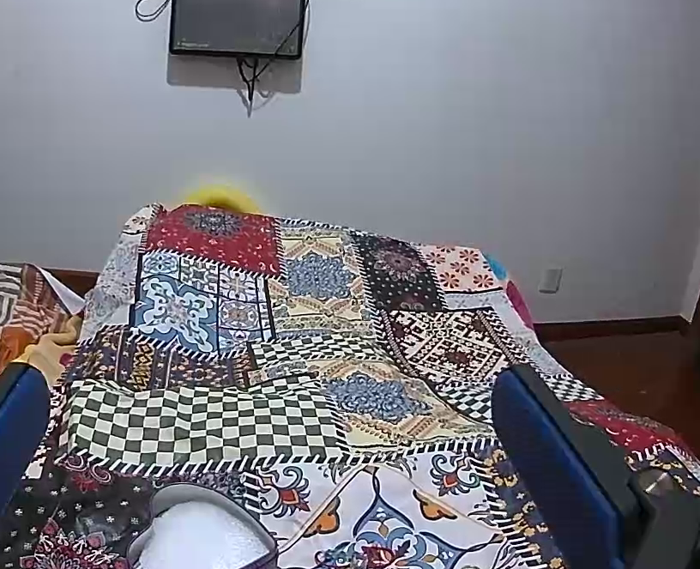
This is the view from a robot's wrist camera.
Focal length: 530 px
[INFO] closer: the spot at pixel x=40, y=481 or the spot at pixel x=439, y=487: the spot at pixel x=40, y=481
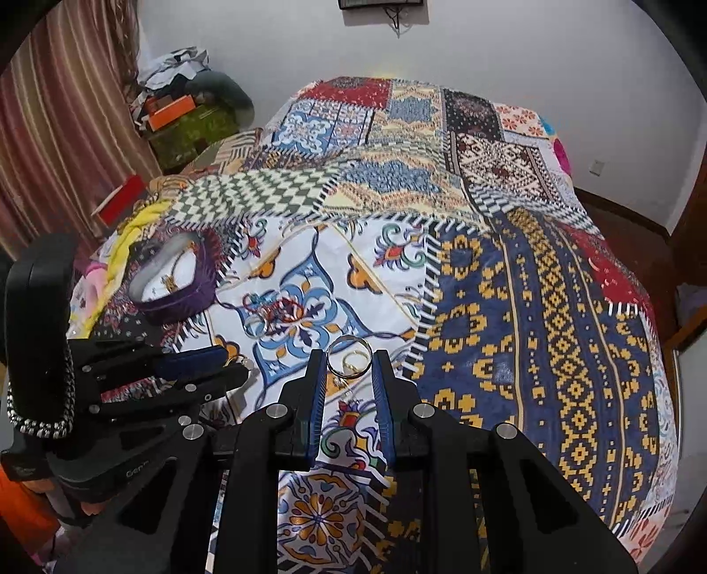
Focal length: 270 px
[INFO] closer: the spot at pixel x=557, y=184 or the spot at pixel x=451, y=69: the spot at pixel x=557, y=184
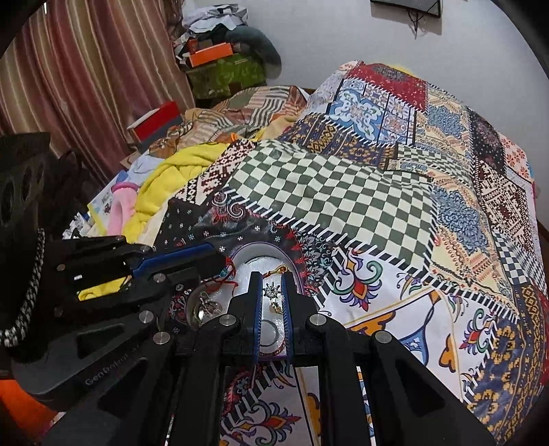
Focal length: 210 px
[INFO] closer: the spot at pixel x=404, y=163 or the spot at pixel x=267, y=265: the spot at pixel x=267, y=265
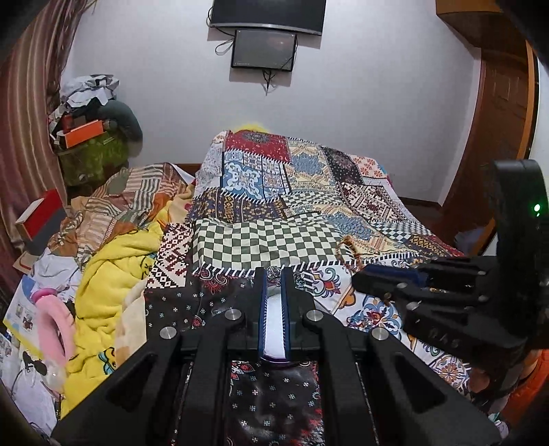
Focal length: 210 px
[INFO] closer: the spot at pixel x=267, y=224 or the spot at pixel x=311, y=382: the spot at pixel x=311, y=382
